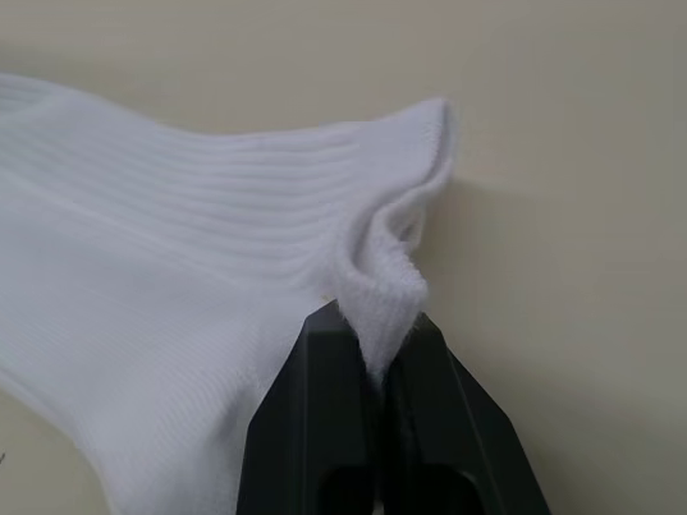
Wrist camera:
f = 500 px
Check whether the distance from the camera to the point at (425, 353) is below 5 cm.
No

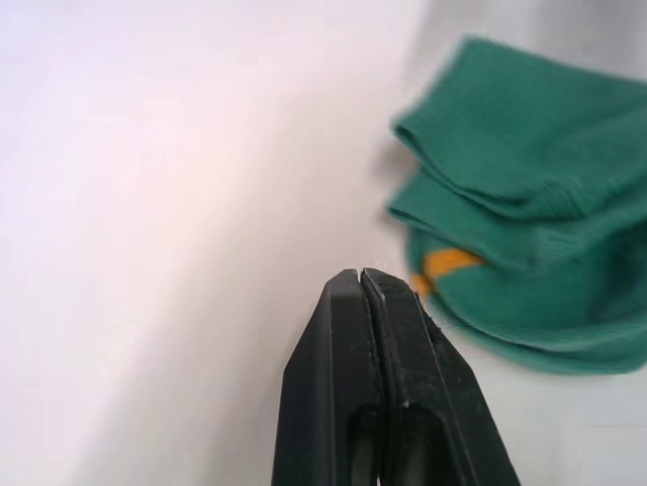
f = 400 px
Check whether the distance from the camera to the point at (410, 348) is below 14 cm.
Yes

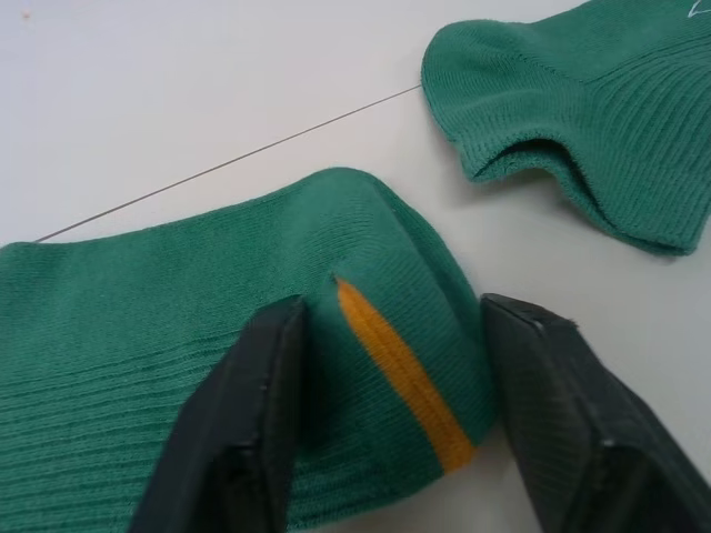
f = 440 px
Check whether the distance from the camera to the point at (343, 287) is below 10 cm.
Yes

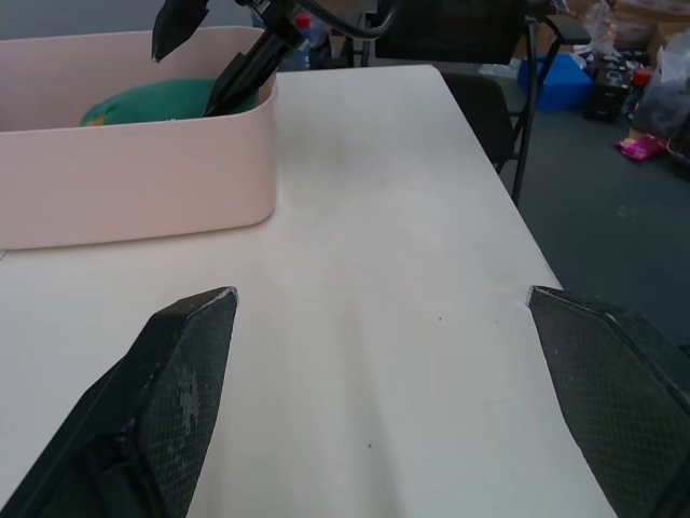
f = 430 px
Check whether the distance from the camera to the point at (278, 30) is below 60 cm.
Yes

